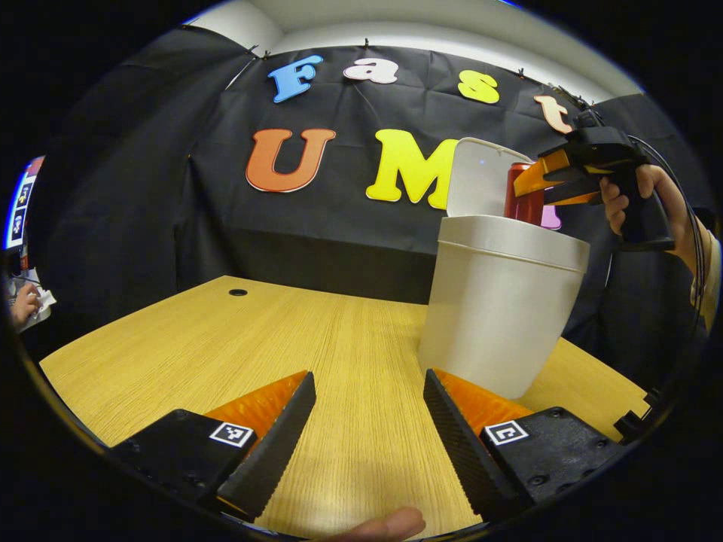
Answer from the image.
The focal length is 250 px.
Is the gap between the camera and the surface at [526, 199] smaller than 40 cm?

Yes.

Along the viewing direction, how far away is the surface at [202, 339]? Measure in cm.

34.8

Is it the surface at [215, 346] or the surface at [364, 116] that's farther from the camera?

surface at [364, 116]

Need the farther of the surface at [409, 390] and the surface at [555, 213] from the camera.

surface at [555, 213]

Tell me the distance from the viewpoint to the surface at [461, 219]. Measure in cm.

26.9

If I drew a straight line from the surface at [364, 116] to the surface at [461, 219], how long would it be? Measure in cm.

65.9

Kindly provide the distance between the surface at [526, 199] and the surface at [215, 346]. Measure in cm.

55.3

